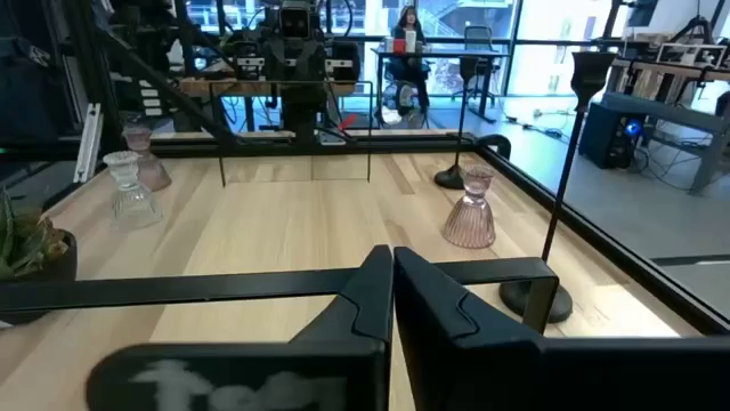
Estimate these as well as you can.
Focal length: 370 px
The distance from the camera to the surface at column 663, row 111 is 315.9 centimetres.
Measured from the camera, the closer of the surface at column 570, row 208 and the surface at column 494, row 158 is the surface at column 570, row 208.
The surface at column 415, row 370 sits 8.3 centimetres from the camera.
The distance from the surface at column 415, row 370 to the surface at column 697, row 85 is 425.6 centimetres.
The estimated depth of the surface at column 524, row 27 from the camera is 440.9 centimetres.
